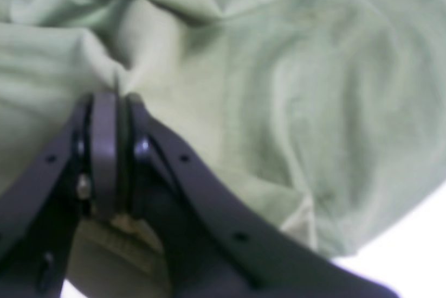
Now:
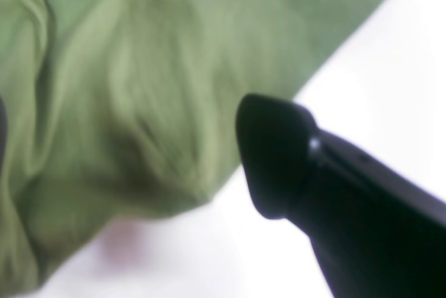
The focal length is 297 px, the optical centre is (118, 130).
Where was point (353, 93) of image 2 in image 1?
out of view
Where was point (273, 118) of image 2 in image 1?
on the gripper
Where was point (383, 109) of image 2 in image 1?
out of view
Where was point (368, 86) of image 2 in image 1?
out of view
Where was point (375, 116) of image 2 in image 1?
out of view
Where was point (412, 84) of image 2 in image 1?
out of view
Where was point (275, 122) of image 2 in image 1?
on the gripper
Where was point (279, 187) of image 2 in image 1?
on the gripper
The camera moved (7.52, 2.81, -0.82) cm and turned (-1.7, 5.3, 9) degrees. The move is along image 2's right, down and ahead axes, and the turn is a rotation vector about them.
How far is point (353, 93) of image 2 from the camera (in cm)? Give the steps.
Same point in image 1: out of view, so can't triangulate
Estimated depth ≈ 19.7 cm
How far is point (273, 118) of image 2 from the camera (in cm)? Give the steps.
Same point in image 1: it moves with the camera, so can't triangulate
Estimated depth ≈ 7.6 cm
